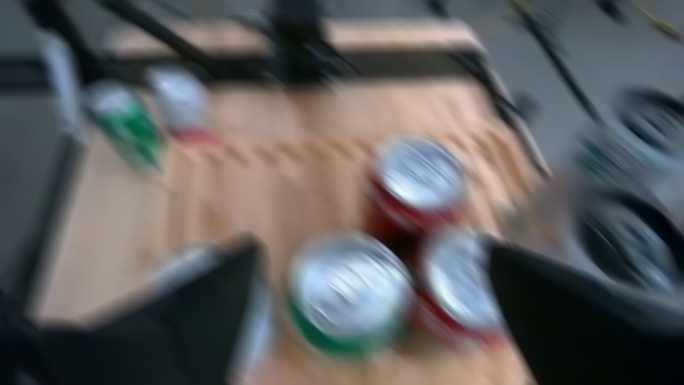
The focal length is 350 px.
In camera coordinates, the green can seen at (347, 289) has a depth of 17.1 centimetres.
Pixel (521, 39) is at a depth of 228.7 centimetres.
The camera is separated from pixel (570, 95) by 202.1 centimetres.
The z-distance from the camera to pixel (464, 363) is 27.6 centimetres.
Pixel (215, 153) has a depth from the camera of 35.9 centimetres.
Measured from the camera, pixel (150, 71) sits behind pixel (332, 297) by 46.2 centimetres.
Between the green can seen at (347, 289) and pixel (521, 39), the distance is 263.3 centimetres.
